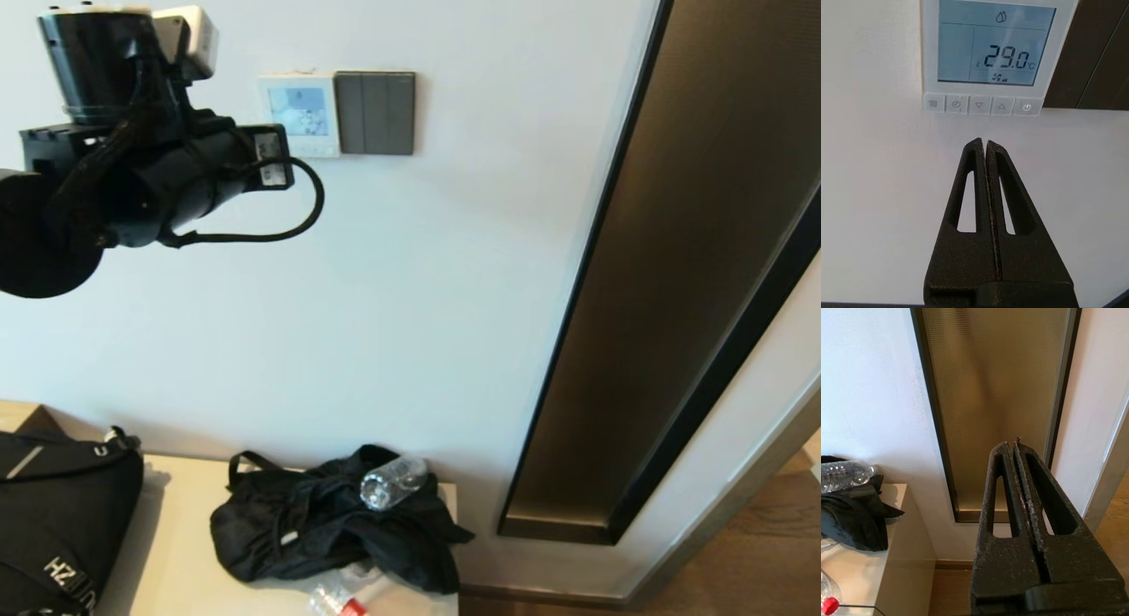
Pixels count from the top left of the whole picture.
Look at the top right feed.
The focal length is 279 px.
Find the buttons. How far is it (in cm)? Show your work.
Pixel: (979, 104)
Endpoints: (969, 105), (990, 105)
Apparent span = 990 - 969 = 21 px
Actual span ≈ 1.5 cm
Depth = focal length * actual span / apparent span = 279 * 1.5 / 21 = 19.9 cm
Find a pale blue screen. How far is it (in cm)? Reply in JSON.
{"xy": [994, 47], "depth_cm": 16.4}
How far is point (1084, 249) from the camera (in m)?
0.39
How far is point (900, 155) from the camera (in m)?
0.24
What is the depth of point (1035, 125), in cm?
22.5
